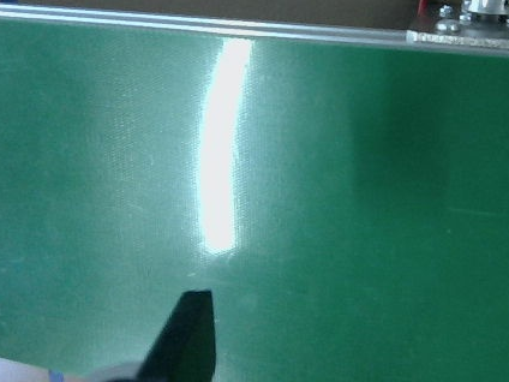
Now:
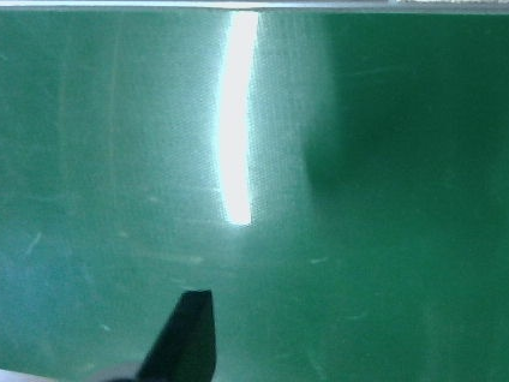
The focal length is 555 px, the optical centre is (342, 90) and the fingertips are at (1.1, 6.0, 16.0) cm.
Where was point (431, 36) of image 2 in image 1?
[441, 73]
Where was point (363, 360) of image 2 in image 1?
[352, 360]
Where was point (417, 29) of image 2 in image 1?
[428, 65]
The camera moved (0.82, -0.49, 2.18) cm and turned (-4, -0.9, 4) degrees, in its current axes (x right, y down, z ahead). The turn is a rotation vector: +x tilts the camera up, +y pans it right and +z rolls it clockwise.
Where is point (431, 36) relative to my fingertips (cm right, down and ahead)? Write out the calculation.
Match in image 1: (441, 73)
Lens distortion: small
Corrected for the turn = (441, 73) rotated by (4, 0.9, -4) degrees = (448, 27)
Parallax in x = 448 − 431 = 17 px
Pixels from centre = 448 − 342 = 106 px
Depth = (focal length × move right − pixels from centre × move ahead) / parallax = (555 × 0.82 − 106 × 2.18) / 17 = (455.1 − 231.08) / 17 = 224.02 / 17 = 13.2 cm
Right of the camera = (x − centre x) × depth / focal length = (431 − 342) × 13.2 / 555 = 2.1 cm
Down from the camera = (y − centre y) × depth / focal length = (36 − 90) × 13.2 / 555 = -1.3 cm
From the fingertips = (right, down, depth) − fingertips = (2.1, -1.3, 13.2) − (1.1, 6.0, 16.0) = (1.0, -7.3, -2.8) cm
Is that point where the fingertips would close? no
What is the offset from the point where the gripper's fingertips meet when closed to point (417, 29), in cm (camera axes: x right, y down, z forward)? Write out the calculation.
Match in image 1: (428, 65)
Lens distortion: small
Corrected for the turn = (428, 65) rotated by (4, 0.9, -4) degrees = (434, 20)
Parallax in x = 434 − 417 = 17 px
Pixels from centre = 434 − 342 = 92 px
Depth = (focal length × move right − pixels from centre × move ahead) / parallax = (555 × 0.82 − 92 × 2.18) / 17 = (455.1 − 200.56) / 17 = 254.54 / 17 = 15.0 cm
Right of the camera = (x − centre x) × depth / focal length = (417 − 342) × 15.0 / 555 = 2.0 cm
Down from the camera = (y − centre y) × depth / focal length = (29 − 90) × 15.0 / 555 = -1.6 cm
From the fingertips = (right, down, depth) − fingertips = (2.0, -1.6, 15.0) − (1.1, 6.0, 16.0) = (0.9, -7.6, -1.0) cm
Is that point where the fingertips would close? no
